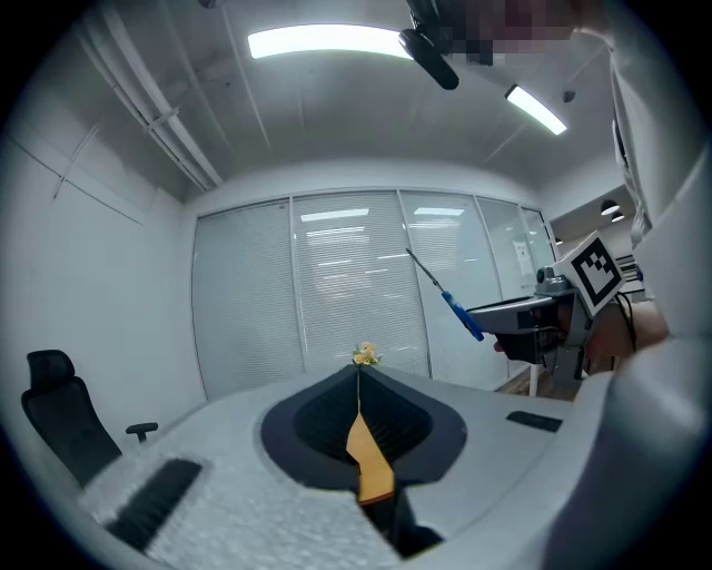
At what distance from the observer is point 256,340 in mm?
1295

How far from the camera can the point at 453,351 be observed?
146.6cm

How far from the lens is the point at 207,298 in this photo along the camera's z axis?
1282 mm

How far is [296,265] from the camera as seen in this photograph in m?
1.420

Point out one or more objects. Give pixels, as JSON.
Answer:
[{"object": "scissors", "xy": [445, 295]}]

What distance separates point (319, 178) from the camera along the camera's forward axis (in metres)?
1.578

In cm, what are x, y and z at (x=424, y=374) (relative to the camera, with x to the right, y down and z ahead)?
(64.3, 85.0, 140.6)

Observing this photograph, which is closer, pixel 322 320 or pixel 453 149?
pixel 322 320

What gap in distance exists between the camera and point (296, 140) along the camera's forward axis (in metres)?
1.612

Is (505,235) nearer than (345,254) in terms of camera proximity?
No

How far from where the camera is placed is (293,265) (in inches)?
55.61

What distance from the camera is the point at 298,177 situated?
1.553m

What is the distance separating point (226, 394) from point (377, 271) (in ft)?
6.102

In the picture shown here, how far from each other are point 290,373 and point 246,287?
850 millimetres

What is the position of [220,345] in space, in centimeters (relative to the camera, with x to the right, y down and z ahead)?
(-123.8, 56.1, 124.2)

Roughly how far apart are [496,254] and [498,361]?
1289mm

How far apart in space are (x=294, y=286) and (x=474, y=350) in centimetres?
191.0
